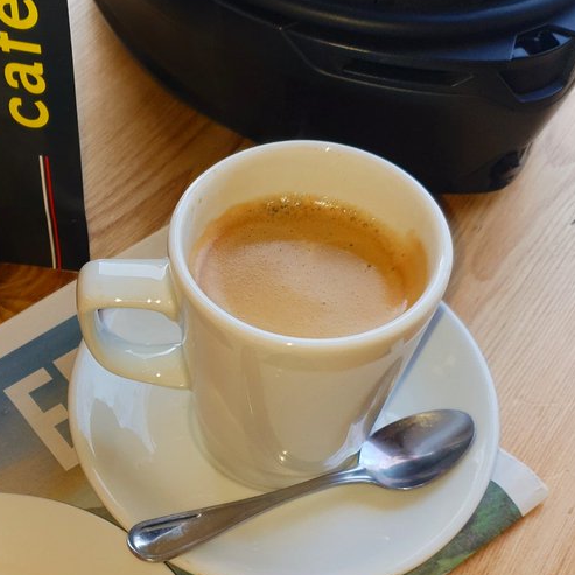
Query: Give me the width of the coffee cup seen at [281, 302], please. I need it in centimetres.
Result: 9.7
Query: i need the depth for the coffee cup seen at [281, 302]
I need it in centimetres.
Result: 52.3
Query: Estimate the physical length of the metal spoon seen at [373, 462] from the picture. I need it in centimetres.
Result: 12.3
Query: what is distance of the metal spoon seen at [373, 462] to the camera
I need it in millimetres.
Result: 538
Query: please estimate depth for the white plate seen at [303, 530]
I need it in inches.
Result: 20.8
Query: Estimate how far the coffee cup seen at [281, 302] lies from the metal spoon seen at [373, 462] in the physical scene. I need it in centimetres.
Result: 6.5
